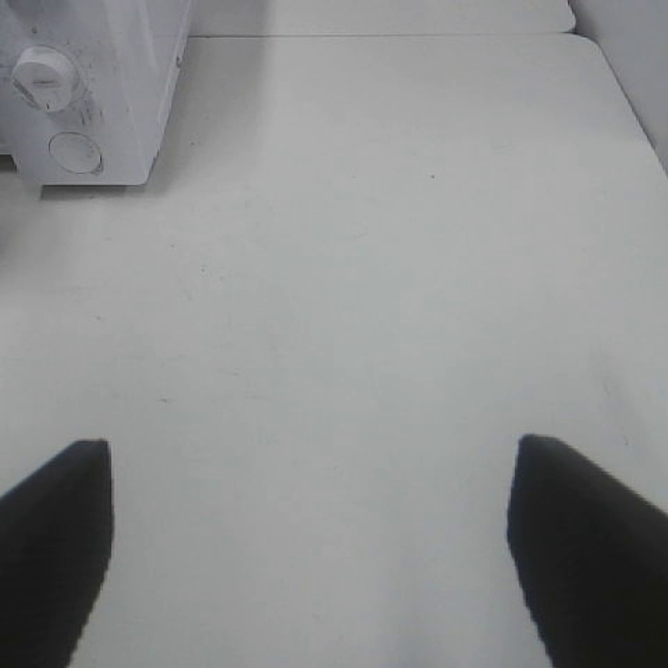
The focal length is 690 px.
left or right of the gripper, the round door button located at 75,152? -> left
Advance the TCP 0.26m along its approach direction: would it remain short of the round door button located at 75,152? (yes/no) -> yes
